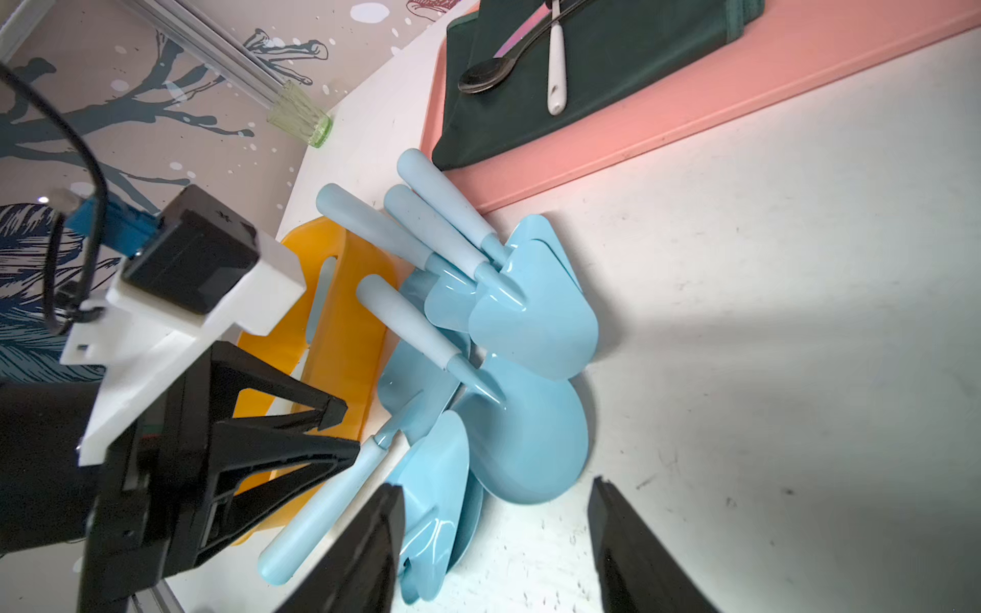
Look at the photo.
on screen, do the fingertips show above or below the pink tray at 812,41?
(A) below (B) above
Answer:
A
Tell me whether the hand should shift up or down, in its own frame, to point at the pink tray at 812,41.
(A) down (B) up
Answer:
B
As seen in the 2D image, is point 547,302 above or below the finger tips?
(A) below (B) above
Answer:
B
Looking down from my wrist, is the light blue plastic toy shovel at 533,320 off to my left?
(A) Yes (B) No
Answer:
B
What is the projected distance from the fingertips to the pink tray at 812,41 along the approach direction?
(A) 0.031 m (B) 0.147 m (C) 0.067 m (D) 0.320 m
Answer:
B
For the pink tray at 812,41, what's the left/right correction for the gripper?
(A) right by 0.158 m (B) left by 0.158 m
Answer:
A
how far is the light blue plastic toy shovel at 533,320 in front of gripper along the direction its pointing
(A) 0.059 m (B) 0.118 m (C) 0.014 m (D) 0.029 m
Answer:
B
